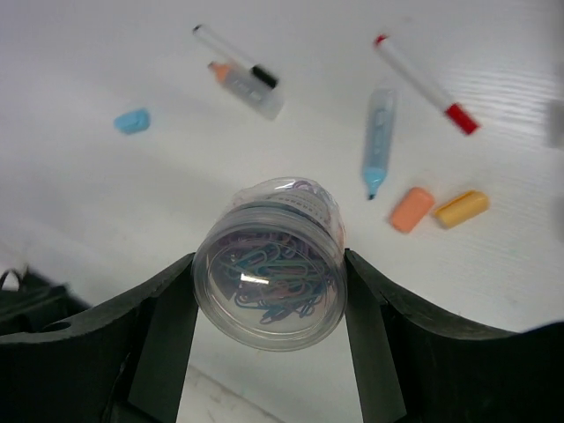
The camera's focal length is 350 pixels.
Point (462, 96) is how far from the camera? Report lengths in inches. Just the number.
12.0
How far is point (14, 265) from me, looking through this camera? Report lengths in inches. Just the number.
22.9
What depth does the camera see point (32, 174) at? Report lengths in inches. Just the number.
21.2
What is the distance between the camera and point (102, 296)? Report lengths in inches. Just the number.
20.0
Which is closer: point (445, 115), point (197, 363)?
point (445, 115)
What distance is point (100, 373) from the camera at? Report lengths in inches. Just the number.
2.6
Q: distance between point (197, 363) and point (102, 296)? Report lengths in inches. Just the number.
7.1
